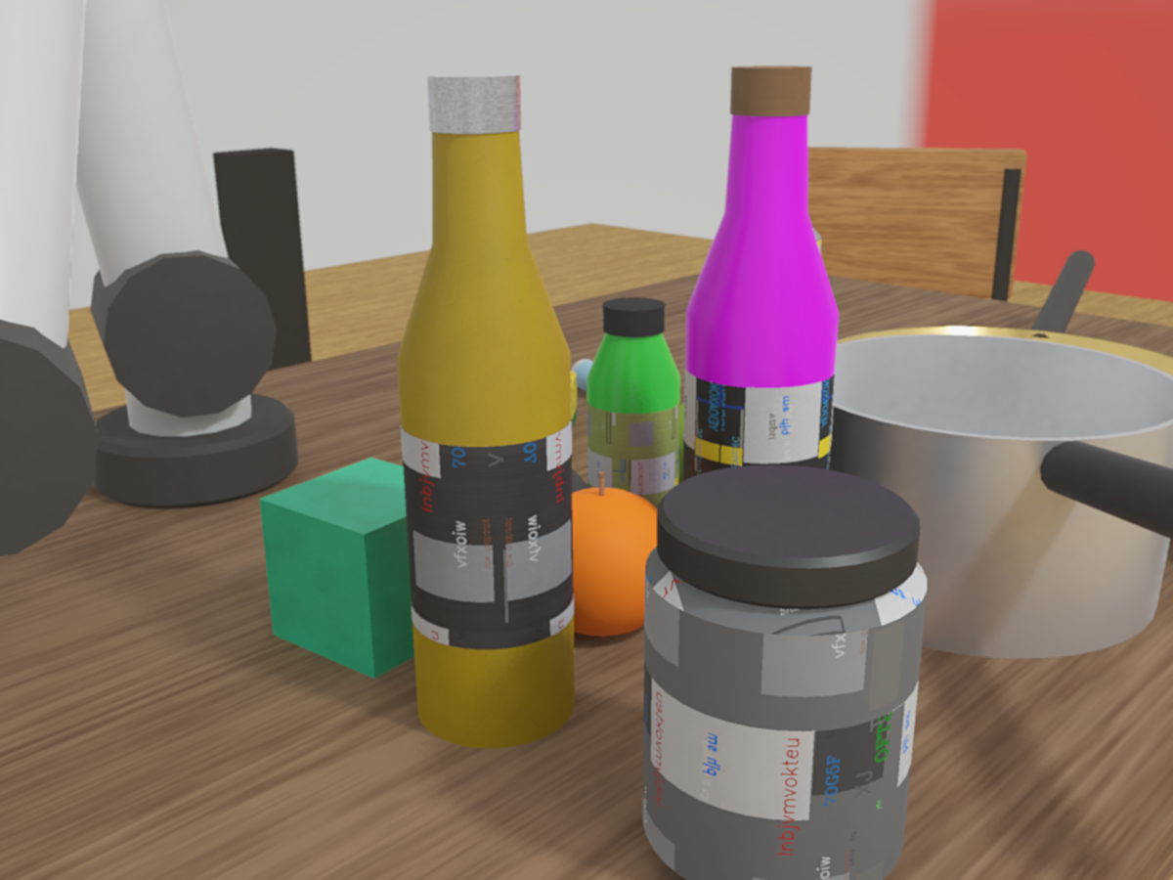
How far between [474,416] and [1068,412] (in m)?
0.346

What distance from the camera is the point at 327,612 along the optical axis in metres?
0.487

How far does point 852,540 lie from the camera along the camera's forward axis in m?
0.326

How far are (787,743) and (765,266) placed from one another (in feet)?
0.632

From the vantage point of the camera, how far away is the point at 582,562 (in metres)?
0.481

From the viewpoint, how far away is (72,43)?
519 mm

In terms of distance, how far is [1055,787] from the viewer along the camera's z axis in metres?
0.408

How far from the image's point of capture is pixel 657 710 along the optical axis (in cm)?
35.2

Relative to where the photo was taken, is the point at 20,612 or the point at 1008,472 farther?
the point at 20,612

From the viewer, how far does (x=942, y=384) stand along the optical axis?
2.046ft

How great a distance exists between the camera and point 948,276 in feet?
6.908

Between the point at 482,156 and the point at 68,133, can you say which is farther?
the point at 68,133

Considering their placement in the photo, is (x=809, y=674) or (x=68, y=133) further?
(x=68, y=133)

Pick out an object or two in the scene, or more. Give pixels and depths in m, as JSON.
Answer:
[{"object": "bottle", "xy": [486, 441], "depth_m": 0.395}, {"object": "jar", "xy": [780, 675], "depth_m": 0.321}]

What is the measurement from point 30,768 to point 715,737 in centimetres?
25.0

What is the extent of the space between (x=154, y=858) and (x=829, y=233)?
6.266 feet

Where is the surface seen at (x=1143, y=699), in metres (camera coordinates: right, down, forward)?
(0.213, 0.099, 0.461)

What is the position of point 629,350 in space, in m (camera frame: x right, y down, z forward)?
(0.021, -0.043, 0.571)
